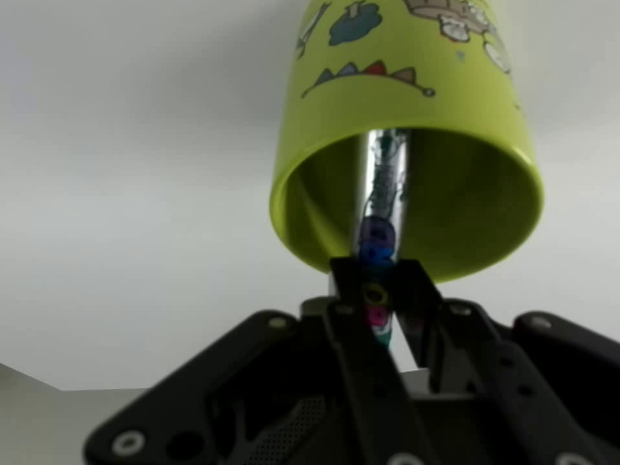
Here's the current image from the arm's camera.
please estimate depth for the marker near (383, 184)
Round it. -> 15 centimeters.
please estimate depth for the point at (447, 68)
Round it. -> 15 centimeters.
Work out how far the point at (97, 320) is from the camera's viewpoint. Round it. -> 48 centimeters.
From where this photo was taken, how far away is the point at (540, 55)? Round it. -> 21 centimeters.
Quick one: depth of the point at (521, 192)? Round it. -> 17 centimeters.
